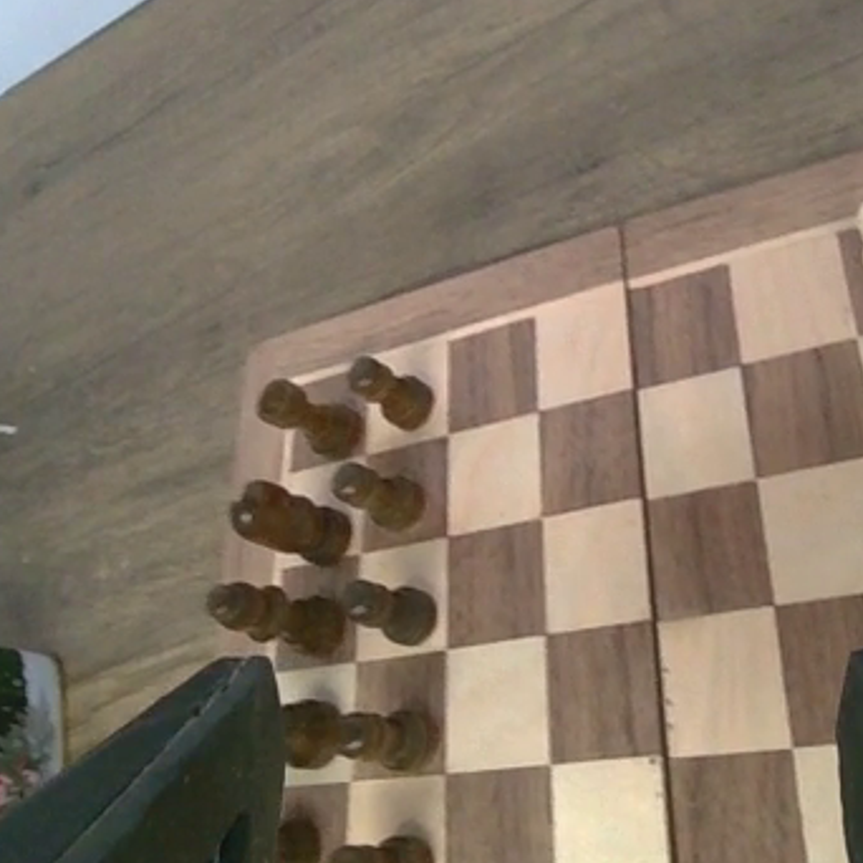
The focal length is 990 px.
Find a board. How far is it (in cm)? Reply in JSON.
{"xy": [675, 440], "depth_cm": 25.2}
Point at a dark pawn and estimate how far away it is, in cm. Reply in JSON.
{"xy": [405, 399], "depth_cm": 28.8}
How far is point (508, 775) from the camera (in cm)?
23.8
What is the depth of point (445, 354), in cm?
30.0
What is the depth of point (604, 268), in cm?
28.5
